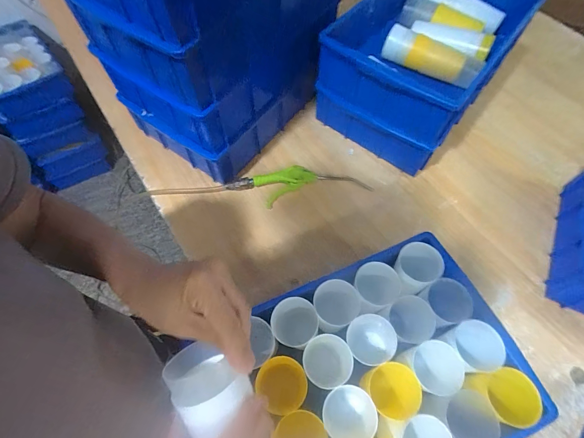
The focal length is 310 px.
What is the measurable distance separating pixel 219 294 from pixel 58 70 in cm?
161.0

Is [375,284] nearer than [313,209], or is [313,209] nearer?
[375,284]

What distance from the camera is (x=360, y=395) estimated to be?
0.374m

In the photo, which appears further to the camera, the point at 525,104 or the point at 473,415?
the point at 525,104

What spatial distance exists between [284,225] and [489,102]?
27.30 inches

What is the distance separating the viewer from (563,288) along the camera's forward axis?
528mm

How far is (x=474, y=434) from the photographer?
0.381m

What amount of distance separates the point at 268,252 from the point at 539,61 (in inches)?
43.53

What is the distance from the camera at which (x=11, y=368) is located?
18.8cm

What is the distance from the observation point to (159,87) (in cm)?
47.8

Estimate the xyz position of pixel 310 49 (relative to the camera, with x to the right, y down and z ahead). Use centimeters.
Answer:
(3.0, -28.2, 51.8)

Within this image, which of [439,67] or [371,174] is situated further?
[439,67]

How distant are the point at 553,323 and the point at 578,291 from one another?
7.2cm

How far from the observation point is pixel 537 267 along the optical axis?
599mm

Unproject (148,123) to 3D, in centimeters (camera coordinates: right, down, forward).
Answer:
(-28.4, -19.0, 62.0)

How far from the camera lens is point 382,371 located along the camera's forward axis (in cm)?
47.4

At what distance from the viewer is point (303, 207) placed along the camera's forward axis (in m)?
0.608

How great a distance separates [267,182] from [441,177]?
0.367 metres

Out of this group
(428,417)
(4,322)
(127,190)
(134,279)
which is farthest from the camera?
(127,190)

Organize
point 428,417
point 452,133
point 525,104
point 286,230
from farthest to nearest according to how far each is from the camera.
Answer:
point 525,104 > point 452,133 > point 286,230 > point 428,417

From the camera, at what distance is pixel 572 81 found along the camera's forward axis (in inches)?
41.88

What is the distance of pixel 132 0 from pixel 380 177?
50.0 cm

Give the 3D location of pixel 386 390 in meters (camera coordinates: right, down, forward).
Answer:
(0.142, 0.256, 0.466)
